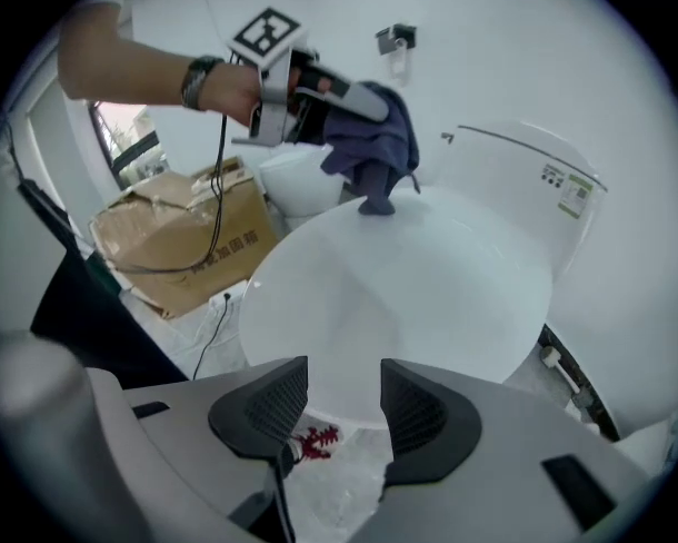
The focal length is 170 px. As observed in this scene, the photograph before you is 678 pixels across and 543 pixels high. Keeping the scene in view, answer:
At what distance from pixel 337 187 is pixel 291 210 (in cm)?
39.0

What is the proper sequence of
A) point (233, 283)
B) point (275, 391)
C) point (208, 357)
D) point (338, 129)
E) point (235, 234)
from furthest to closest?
point (233, 283), point (235, 234), point (208, 357), point (338, 129), point (275, 391)

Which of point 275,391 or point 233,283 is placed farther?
point 233,283

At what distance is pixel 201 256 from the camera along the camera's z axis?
62.5cm

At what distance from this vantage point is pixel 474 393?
44mm

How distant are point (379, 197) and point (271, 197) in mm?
1172

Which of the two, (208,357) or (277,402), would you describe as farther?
(208,357)

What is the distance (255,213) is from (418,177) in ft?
2.778

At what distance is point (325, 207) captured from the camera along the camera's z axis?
4.169 feet

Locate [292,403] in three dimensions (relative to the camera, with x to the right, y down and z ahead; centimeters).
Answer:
(-2.6, 7.4, 7.8)

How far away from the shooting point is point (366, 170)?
208 mm

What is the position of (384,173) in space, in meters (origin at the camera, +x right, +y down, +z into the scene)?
(0.059, -0.131, 0.201)

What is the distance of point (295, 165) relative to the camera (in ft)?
3.231

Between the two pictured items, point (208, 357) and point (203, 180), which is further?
point (203, 180)

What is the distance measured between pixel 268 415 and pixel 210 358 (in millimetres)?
722

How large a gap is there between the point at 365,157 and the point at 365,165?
0.020 meters

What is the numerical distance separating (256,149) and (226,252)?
3.984ft

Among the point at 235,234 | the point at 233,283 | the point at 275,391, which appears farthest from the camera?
the point at 233,283

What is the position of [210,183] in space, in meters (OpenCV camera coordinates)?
(-0.667, -0.462, 0.698)

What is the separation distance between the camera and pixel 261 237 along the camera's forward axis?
746mm

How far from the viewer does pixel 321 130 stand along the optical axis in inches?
6.97

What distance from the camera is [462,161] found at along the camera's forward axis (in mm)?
318

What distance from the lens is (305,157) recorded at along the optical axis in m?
0.965
